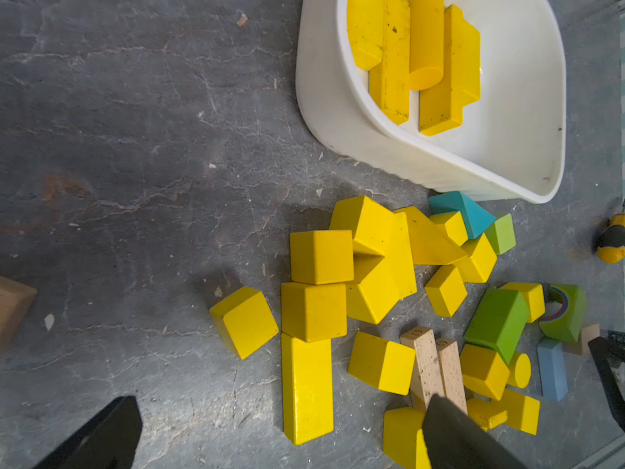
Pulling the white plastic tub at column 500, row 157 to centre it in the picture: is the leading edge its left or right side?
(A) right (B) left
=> B
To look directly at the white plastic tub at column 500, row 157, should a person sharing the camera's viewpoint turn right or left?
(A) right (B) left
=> A
